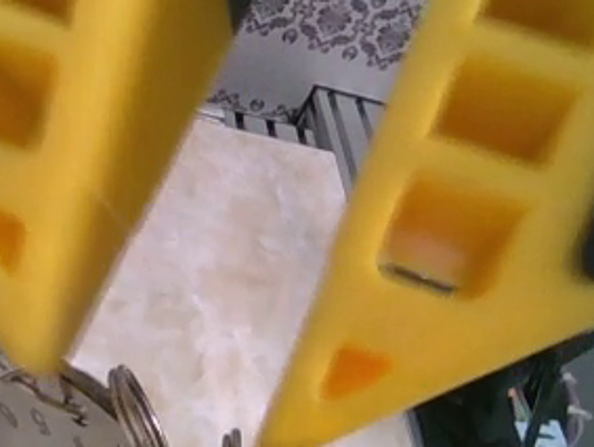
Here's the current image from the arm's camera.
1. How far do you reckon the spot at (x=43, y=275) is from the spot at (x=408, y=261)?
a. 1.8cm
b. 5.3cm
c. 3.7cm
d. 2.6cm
c
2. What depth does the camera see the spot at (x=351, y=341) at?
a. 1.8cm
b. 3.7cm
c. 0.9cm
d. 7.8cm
d
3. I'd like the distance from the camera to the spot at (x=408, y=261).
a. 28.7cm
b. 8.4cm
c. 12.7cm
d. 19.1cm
b
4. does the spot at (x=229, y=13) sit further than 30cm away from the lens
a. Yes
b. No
b
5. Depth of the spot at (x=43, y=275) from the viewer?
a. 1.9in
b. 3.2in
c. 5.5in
b
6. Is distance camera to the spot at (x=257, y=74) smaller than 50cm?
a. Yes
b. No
b
